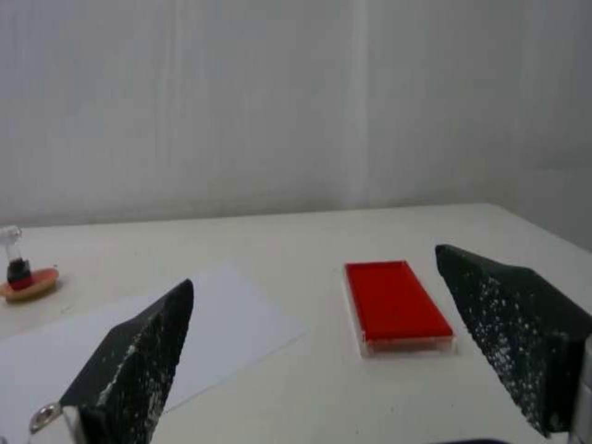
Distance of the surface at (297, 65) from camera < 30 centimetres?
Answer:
No.
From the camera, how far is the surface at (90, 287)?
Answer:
39.8 centimetres.
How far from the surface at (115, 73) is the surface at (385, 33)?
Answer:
53.9 centimetres.
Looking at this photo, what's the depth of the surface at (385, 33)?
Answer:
56.2 centimetres.
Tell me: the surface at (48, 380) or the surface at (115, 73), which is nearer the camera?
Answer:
The surface at (48, 380).
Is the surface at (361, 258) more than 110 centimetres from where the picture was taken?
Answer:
No.
